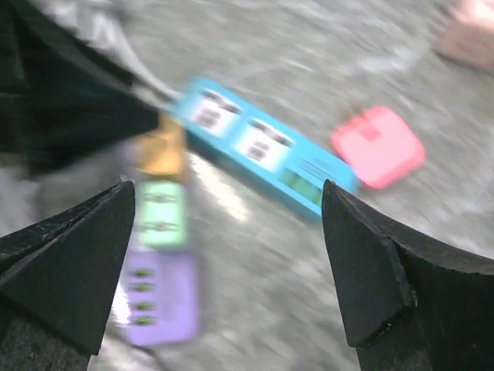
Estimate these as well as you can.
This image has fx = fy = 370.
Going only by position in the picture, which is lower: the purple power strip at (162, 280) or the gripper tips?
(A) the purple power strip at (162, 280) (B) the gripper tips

A

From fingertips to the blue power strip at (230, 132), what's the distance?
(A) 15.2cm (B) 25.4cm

A

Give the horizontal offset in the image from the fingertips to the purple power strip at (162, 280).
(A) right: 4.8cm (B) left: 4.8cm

B

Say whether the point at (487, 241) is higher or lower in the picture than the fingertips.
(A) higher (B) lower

B

